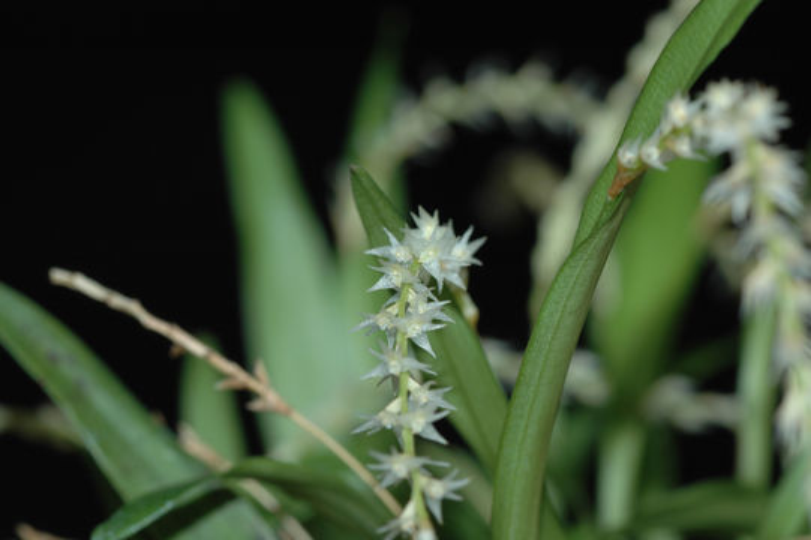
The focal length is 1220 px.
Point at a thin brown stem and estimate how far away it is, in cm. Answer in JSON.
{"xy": [224, 368], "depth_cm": 17.9}
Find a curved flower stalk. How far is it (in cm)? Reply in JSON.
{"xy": [756, 222], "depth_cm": 18.6}
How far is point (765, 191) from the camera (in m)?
0.185
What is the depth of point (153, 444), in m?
0.205
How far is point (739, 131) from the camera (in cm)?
18.3
